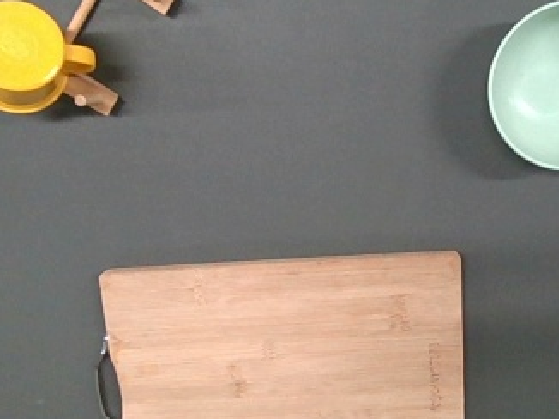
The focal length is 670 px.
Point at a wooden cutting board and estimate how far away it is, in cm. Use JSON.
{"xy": [282, 378], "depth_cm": 62.6}
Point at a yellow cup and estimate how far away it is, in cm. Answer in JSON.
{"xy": [18, 57], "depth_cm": 47.5}
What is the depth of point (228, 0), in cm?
56.9
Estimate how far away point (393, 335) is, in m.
0.616
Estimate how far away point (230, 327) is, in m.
0.616
